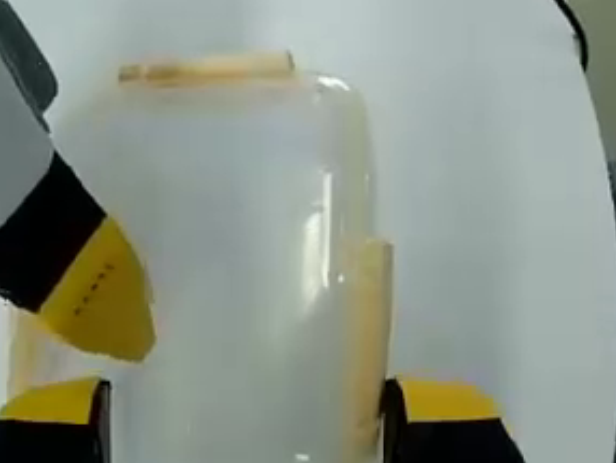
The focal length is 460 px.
Query: In this photo, does the surface at (425, 306) lie less than 0.37 m from the point the shot was taken from? True or false?
Result: true
Query: In this photo, does the surface at (584, 281) lie less than 0.3 m from the point the shot was taken from? True or false?
Result: true
Query: In this photo, does the surface at (384, 31) lie less than 0.1 m from the point the shot was taken from? True or false?
Result: false
Query: In this photo, does the surface at (515, 151) lie less than 0.5 m from the point the shot was taken from? True or false?
Result: true
Query: In this photo, does the surface at (238, 231) lie less than 0.098 m from the point the shot was taken from? True or false?
Result: false
Query: In this photo, does the surface at (350, 431) lie less than 0.09 m from the point the shot was taken from? True or false?
Result: false
